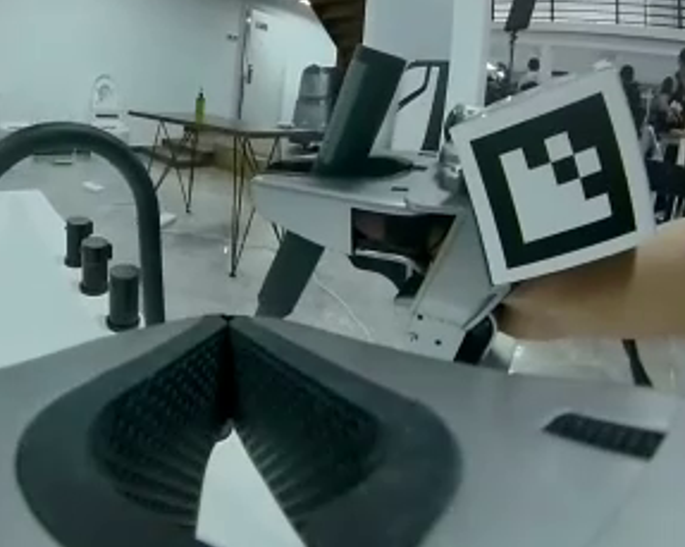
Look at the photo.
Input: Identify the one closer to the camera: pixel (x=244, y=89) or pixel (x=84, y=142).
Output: Pixel (x=84, y=142).
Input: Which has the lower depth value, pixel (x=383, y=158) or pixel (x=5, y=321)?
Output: Pixel (x=383, y=158).
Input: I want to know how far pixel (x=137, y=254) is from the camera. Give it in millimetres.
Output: About 1865 millimeters.
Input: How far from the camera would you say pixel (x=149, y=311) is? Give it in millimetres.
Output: About 386 millimeters.
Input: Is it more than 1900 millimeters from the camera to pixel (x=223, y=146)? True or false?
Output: True.
